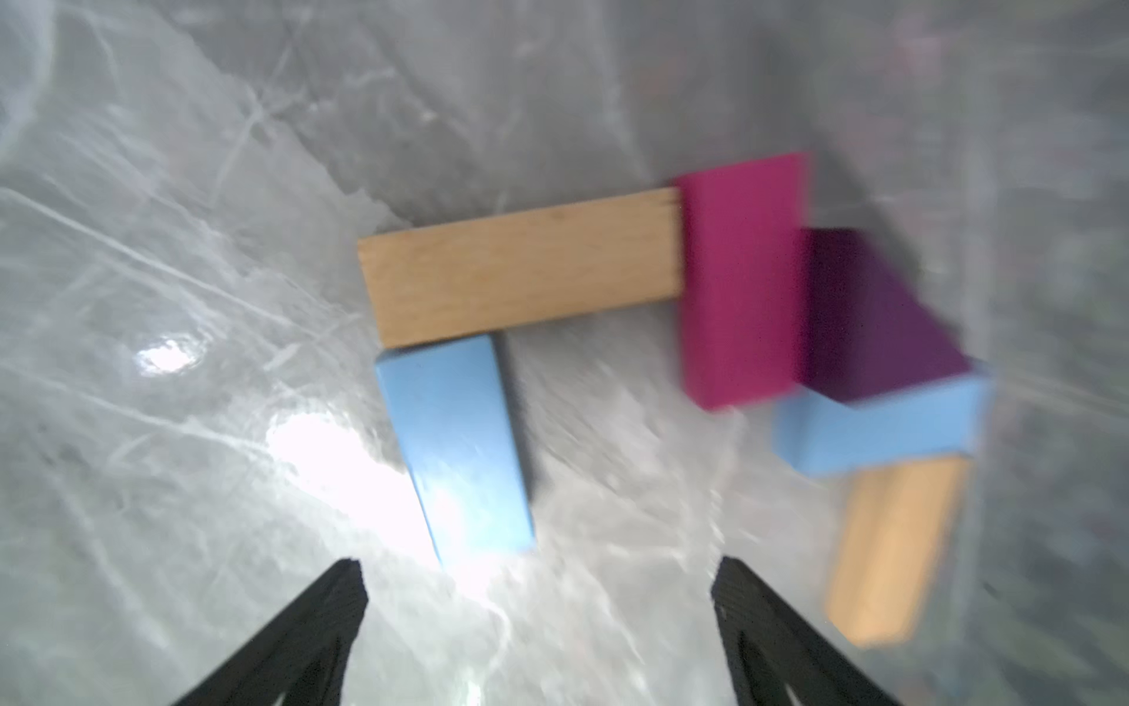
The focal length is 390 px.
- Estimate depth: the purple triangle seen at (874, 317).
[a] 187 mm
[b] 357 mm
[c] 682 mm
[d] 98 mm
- [d]
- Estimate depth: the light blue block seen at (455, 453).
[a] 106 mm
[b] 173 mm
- [a]
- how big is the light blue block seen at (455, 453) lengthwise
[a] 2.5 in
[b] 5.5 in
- [a]
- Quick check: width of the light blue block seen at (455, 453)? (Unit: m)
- 0.030 m.
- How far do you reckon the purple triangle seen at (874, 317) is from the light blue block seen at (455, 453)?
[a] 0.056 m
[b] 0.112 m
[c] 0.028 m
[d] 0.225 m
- [b]
